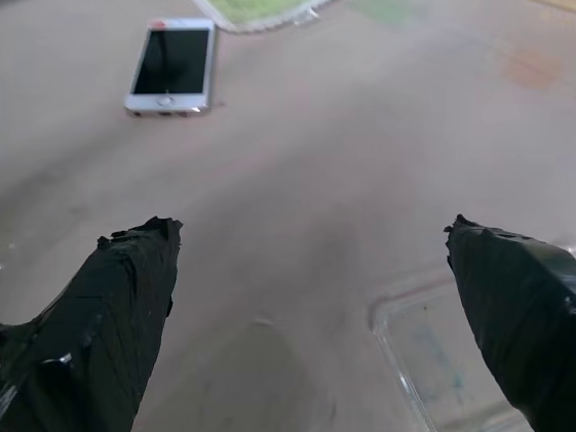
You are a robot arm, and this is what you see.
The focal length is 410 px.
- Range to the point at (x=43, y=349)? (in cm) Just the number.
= 5.6
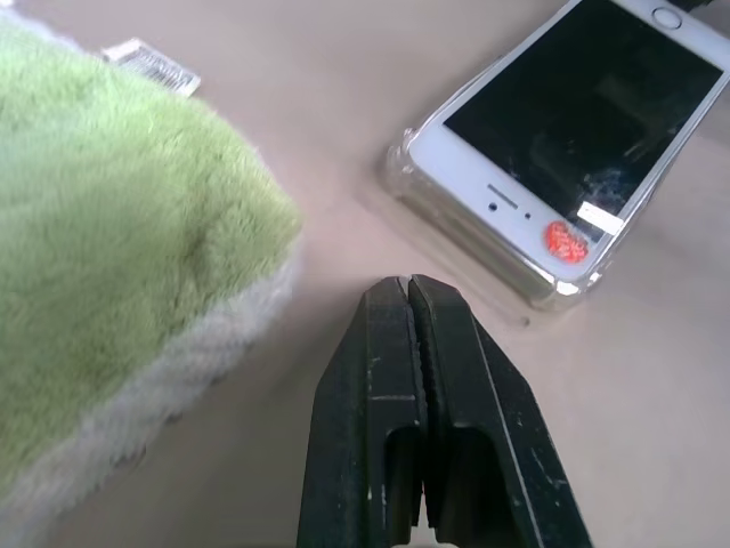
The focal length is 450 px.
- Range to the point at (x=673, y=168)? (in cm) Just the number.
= 13.9
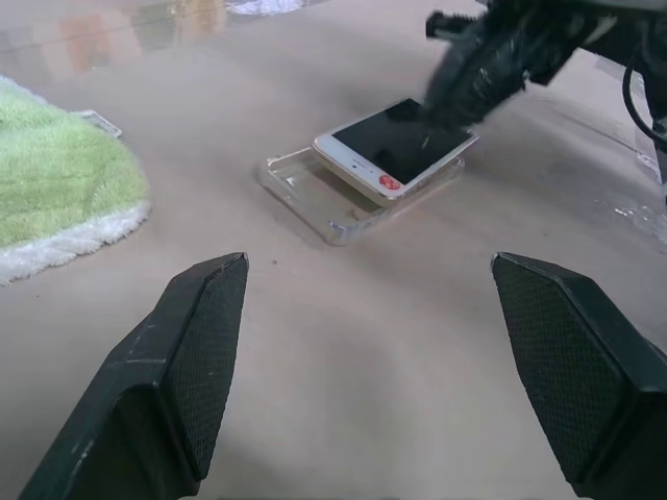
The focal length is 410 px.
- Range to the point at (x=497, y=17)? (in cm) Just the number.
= 17.5
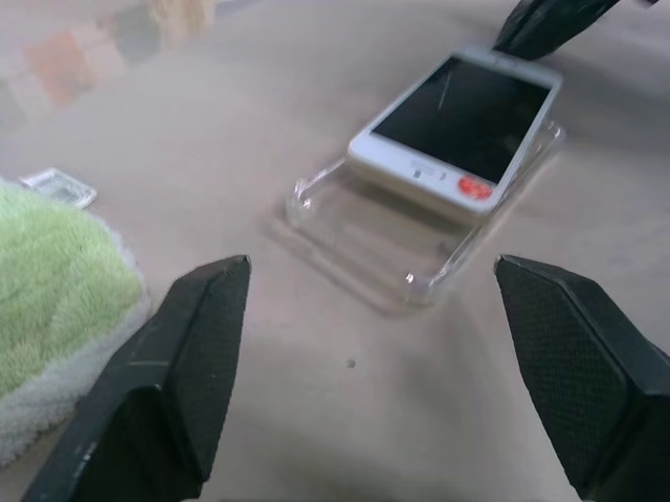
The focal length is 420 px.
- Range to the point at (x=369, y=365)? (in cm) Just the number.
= 11.0
